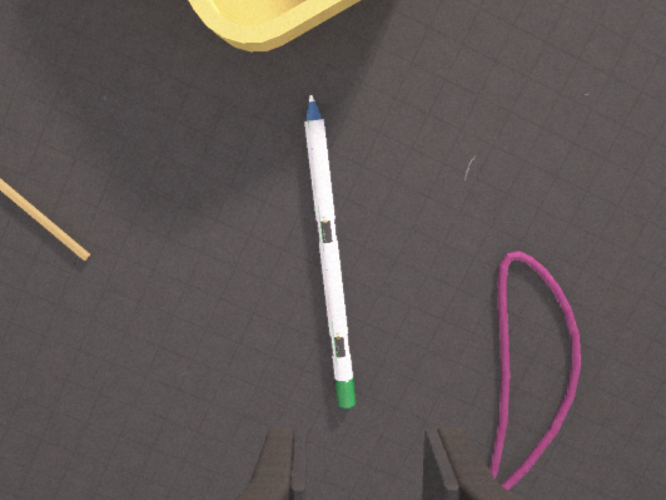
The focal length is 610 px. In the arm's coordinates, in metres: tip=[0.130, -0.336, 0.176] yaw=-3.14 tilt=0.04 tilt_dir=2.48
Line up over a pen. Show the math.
Pen: pixel (329, 255)
Where the gripper would land: (323, 259)
Gap right in the picture ≈ 0.003 m
Gap up in the picture ≈ 0.002 m
Picture right, in the arm's axes = (cos(yaw), sin(yaw)) = (cos(-3.14), sin(-3.14)) = (-1.000, -0.002)
Picture up, in the arm's axes = (-sin(yaw), cos(yaw)) = (0.002, -1.000)
Move = gap right * picture right + gap up * picture up = 0.003 * (-1.000, -0.002) + 0.002 * (0.002, -1.000) = (-0.003, -0.002) m
Goal = tip + move = (0.130, -0.336) + (-0.003, -0.002) = (0.127, -0.338) m
Length of the move = sqrt((-0.003)^2 + (-0.002)^2) = 0.004 m
Already lined up (within 0.02 m)? 0.004 < 0.02, so yes
